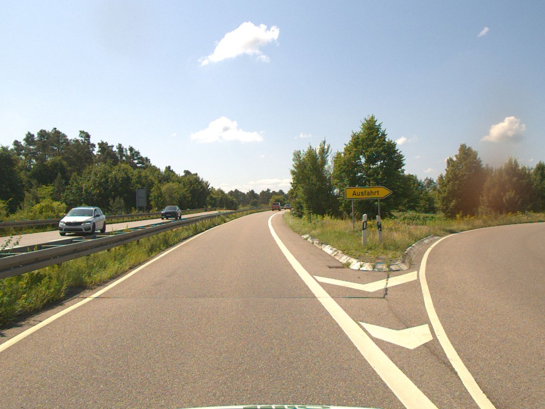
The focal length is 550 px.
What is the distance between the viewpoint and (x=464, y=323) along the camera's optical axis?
753 centimetres

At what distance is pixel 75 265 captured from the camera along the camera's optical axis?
1161cm

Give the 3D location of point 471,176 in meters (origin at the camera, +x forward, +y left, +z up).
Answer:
(67.98, -24.29, 3.33)

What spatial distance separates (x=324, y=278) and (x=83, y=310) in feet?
17.5

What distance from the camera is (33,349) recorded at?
601 cm

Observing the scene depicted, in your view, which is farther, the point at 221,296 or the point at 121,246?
the point at 121,246

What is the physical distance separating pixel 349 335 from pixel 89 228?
2555cm

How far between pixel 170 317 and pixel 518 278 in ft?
26.8

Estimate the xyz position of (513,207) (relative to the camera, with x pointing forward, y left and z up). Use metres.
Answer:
(57.32, -24.81, -0.24)

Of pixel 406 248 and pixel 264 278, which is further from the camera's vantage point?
pixel 406 248

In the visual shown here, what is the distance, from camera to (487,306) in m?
8.80

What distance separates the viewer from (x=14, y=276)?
26.8ft

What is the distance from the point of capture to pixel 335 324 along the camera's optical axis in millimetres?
7431

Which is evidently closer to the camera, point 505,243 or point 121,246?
point 121,246

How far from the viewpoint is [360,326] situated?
23.9 feet

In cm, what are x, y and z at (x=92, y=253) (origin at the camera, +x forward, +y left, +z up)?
(1218, 402, -105)

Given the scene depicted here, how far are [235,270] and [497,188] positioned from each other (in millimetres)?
50977

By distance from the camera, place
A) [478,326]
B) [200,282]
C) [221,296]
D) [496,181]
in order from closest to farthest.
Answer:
[478,326] → [221,296] → [200,282] → [496,181]

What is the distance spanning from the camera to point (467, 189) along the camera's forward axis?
222 feet

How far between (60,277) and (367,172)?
1016 inches

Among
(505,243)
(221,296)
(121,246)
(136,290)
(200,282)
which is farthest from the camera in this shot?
(505,243)

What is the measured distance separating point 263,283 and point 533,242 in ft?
57.3

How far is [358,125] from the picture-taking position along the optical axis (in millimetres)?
35340
